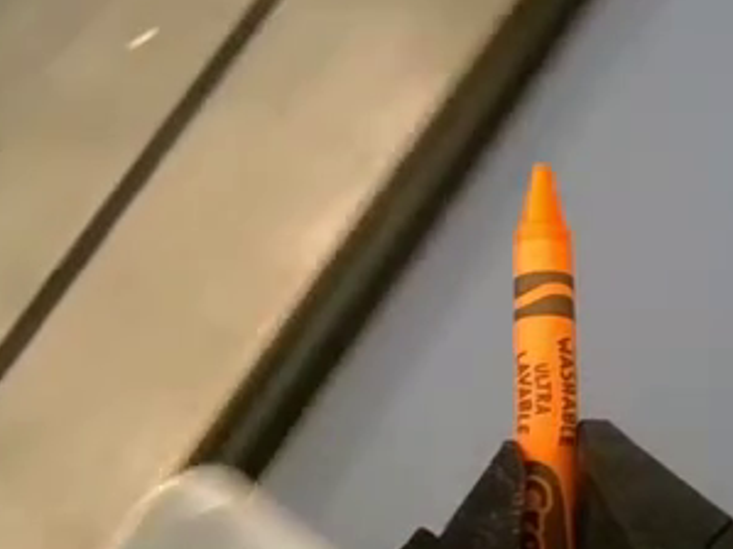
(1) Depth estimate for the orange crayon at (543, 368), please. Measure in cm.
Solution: Approx. 9.5 cm.
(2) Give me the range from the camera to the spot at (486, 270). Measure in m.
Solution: Approx. 0.275 m.
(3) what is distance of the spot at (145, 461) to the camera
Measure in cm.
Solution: Approx. 137.7 cm.
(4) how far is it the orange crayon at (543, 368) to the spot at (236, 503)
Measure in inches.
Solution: Approx. 5.2 in.
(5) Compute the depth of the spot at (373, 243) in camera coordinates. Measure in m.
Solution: Approx. 0.283 m.
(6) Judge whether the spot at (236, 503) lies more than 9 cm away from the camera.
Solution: Yes.
